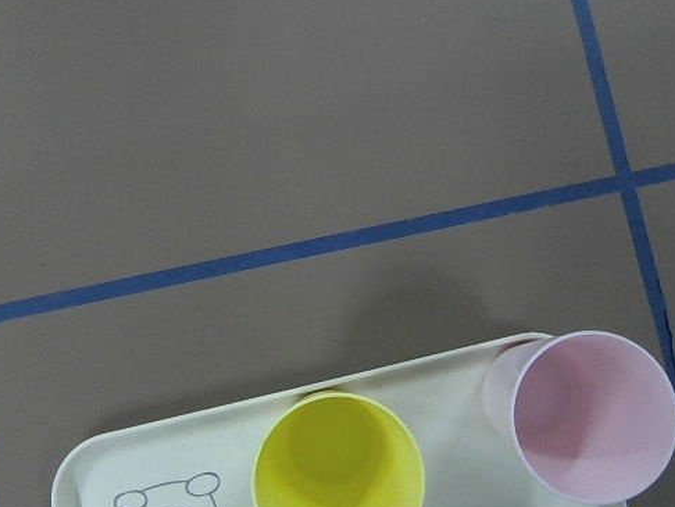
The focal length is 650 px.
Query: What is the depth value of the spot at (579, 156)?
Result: About 0.391 m.
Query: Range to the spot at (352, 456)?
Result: Depth: 0.366 m.
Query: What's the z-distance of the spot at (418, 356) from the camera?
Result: 0.376 m or so.
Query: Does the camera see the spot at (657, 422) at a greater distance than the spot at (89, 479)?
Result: No.
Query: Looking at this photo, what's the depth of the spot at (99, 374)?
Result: Roughly 0.365 m from the viewpoint.
